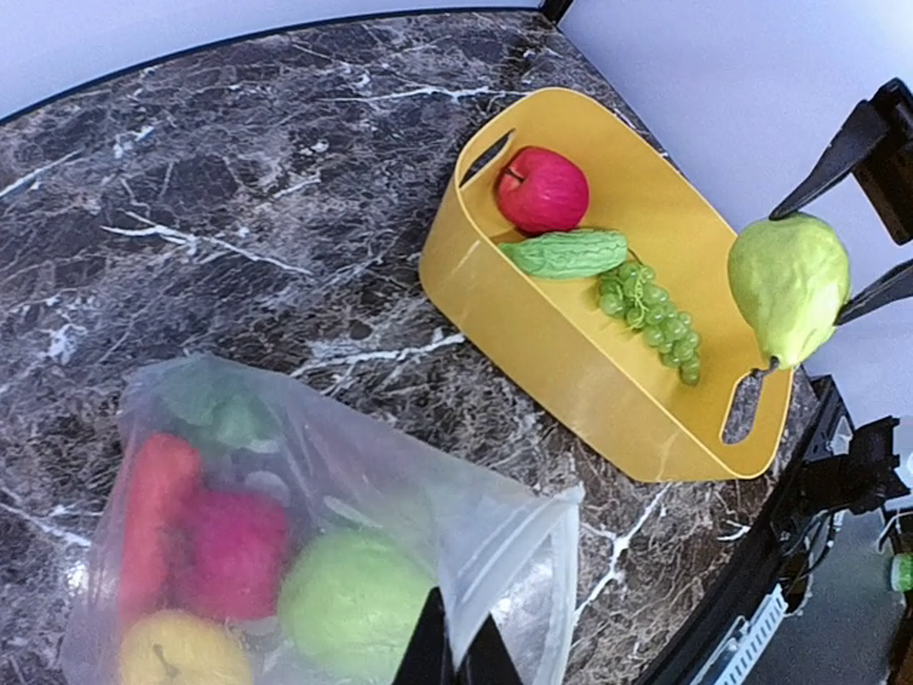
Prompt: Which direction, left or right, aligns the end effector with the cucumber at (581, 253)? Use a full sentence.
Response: To reach the cucumber at (581, 253), the hand has to go right.

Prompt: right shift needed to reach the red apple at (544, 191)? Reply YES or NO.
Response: YES

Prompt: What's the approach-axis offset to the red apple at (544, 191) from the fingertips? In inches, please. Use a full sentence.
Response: The forward offset of the red apple at (544, 191) from the gripper's fingertips along the approach axis is 13.1 inches.

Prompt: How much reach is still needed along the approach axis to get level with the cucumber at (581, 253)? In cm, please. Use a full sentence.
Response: The approach-axis offset between the TCP and the cucumber at (581, 253) is 33.1 centimeters.

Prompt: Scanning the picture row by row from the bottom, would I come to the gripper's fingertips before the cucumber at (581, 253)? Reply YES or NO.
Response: YES.

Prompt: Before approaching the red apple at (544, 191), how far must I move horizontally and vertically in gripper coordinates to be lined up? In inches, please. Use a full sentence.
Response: The in-plane displacement from the gripper axis to the red apple at (544, 191) amounts to 3.0 inches to the right and 1.8 inches up.

